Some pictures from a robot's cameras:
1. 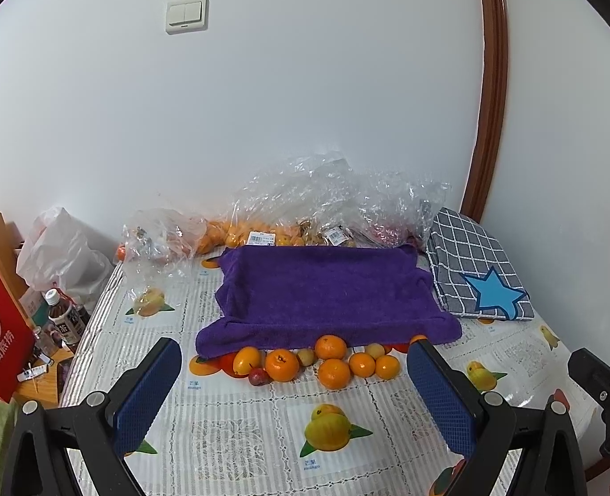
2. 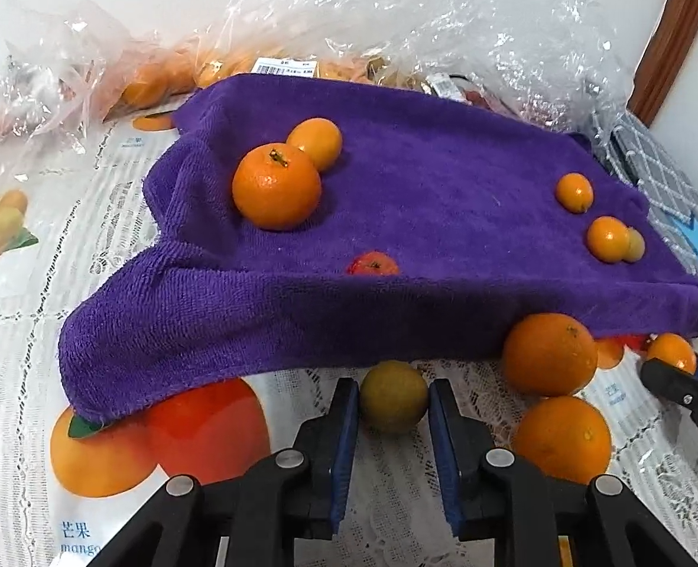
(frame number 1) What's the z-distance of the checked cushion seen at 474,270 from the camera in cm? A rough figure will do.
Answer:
52 cm
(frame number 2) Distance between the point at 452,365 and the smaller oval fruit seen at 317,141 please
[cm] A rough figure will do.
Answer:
14 cm
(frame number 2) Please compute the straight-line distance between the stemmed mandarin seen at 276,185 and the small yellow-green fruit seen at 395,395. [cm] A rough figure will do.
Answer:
10 cm
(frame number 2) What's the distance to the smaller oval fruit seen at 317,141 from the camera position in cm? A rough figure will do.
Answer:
20 cm
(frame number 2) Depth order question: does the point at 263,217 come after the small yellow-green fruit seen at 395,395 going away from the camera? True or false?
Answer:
True
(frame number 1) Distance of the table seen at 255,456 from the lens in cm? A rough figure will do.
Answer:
22 cm
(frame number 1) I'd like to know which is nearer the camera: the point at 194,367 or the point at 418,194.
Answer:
The point at 194,367
